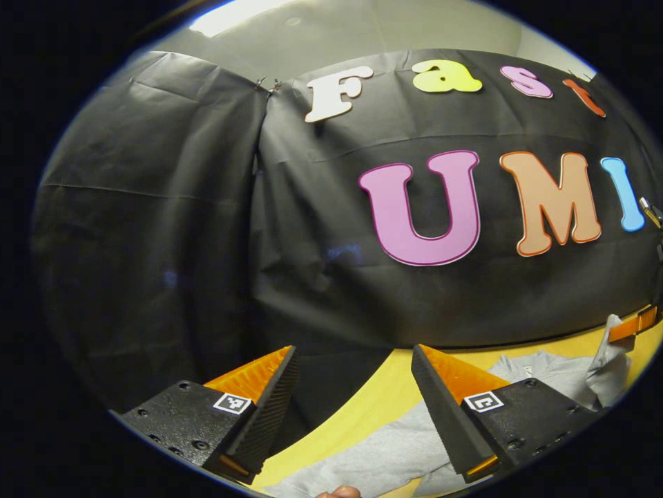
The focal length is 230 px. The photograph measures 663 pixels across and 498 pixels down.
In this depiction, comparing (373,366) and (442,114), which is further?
(373,366)

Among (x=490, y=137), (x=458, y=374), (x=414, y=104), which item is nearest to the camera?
(x=458, y=374)

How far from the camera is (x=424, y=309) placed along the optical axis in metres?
0.572

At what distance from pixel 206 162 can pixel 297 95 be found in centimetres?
55.8

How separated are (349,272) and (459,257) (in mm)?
322

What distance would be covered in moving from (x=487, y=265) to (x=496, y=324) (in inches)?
8.06

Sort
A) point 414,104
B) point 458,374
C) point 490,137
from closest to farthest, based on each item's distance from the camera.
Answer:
point 458,374 → point 490,137 → point 414,104

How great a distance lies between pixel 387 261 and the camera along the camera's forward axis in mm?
608

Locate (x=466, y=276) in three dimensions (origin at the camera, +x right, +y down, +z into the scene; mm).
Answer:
(353, 82, 500)

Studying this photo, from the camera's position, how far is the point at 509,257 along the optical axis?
434 mm

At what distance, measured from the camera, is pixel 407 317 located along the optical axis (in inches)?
23.57

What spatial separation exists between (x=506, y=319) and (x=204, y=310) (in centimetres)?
80.6

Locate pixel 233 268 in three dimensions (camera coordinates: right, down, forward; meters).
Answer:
(-0.286, 0.063, 0.593)

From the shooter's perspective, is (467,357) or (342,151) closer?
(467,357)

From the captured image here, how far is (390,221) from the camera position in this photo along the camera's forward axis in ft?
1.934

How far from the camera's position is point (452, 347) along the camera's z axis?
1.794 ft

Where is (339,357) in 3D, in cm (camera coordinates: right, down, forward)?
(1.8, 40.6, 65.3)

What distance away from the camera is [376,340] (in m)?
0.646

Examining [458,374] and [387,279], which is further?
[387,279]

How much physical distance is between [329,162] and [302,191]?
13.8 cm

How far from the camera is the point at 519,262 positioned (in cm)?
42.0

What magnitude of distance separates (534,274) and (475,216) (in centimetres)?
25.5

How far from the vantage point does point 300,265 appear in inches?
26.94
